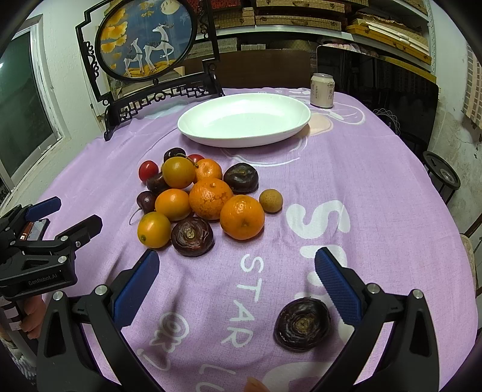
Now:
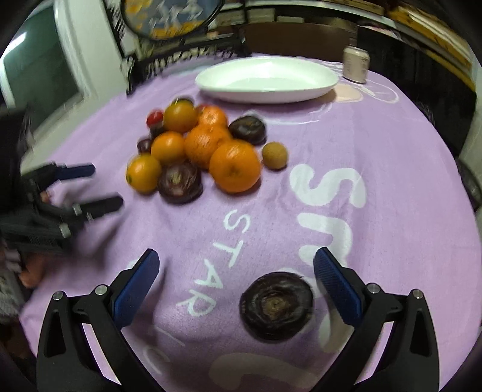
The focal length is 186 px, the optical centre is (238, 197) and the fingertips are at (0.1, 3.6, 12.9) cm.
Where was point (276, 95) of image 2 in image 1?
[260, 139]
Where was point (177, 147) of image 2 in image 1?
[183, 203]
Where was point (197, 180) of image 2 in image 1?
[210, 233]
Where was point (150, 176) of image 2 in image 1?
[162, 233]
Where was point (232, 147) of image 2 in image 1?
[239, 203]
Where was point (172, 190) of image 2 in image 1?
[189, 246]
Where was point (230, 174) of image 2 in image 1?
[242, 226]
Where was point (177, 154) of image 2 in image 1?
[183, 209]
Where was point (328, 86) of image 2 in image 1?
[304, 123]
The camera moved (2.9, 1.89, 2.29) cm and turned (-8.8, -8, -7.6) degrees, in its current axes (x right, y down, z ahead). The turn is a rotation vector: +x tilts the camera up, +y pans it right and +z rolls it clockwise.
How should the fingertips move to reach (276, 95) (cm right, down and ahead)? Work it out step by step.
Same point in image 1: (260, 139)
Lens distortion: too large to triangulate
Depth ~ 20.5 cm
Right of the camera ~ 4.8 cm
Down from the camera ~ -12.7 cm
Offset = (right, down, depth) - fingertips = (4.8, -12.7, 20.5) - (0.1, 3.6, 12.9) = (4.7, -16.3, 7.6) cm
If I closed now, would that point be between the fingertips? no
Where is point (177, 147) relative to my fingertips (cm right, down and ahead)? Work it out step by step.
Same point in image 1: (183, 203)
Lens distortion: small
With the camera's turn undone = (183, 203) rotated by (8.8, 8, 7.6) degrees = (211, 169)
Shift in x = 211 - 177 = 34 px
Pixels from centre = 211 - 238 = -27 px
Depth = (focal length * move right - pixels from centre * move ahead) / shift = (186 * 2.9 - (-27) * 2.29) / 34 = (539.4 - (-61.83)) / 34 = 601.23 / 34 = 17.7 cm
Right of the camera ~ -6.2 cm
Down from the camera ~ -5.0 cm
Offset = (right, down, depth) - fingertips = (-6.2, -5.0, 17.7) - (0.1, 3.6, 12.9) = (-6.3, -8.6, 4.8) cm
If I closed now, would that point be between the fingertips? no
